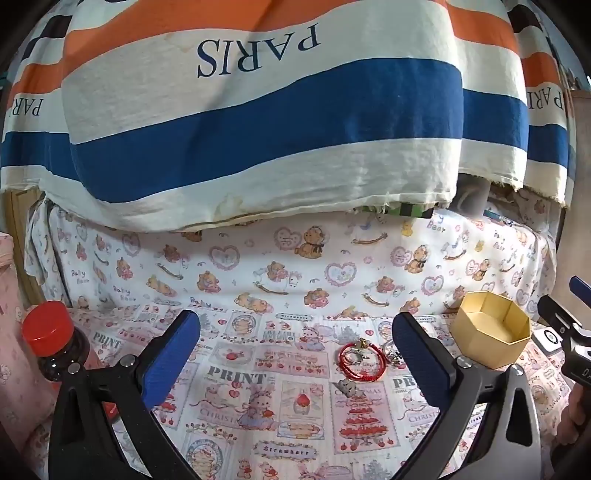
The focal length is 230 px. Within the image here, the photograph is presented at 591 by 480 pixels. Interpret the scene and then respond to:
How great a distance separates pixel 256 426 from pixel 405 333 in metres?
0.131

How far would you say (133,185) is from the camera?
15.8 centimetres

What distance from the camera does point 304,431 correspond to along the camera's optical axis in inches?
5.06

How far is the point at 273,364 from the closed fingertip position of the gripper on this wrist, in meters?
0.099

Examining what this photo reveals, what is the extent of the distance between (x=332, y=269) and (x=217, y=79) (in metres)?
0.221

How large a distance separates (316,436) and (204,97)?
278mm

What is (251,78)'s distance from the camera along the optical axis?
153 mm

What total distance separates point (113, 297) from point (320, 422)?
0.327 m

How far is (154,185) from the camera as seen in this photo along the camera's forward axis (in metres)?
0.167

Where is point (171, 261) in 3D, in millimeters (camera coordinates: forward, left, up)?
(247, 150, -18)

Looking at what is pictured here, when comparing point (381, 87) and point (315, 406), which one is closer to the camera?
point (381, 87)

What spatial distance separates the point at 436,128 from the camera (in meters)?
0.117

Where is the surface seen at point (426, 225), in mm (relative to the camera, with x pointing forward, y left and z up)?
(226, -149, 23)

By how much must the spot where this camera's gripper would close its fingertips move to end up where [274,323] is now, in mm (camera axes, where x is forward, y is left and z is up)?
(120, 22, -54)

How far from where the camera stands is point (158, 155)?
0.153 m

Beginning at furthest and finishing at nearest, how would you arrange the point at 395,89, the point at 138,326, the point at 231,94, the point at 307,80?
the point at 138,326 > the point at 231,94 > the point at 307,80 > the point at 395,89

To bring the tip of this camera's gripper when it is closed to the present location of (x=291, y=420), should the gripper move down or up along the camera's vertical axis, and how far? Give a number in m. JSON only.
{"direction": "down", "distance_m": 0.099}

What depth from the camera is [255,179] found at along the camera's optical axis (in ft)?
0.532

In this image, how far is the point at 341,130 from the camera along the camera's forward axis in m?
0.131

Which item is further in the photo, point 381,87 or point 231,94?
point 231,94

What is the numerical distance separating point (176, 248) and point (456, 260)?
35.3 centimetres

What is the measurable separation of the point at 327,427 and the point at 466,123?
32.9cm

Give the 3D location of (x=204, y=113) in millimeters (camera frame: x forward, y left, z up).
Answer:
(155, 75, 111)

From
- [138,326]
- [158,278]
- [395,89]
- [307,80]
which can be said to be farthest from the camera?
[158,278]

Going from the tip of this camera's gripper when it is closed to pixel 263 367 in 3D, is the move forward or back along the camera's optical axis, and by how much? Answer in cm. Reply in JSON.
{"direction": "forward", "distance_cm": 5.7}

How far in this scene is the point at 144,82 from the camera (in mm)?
107
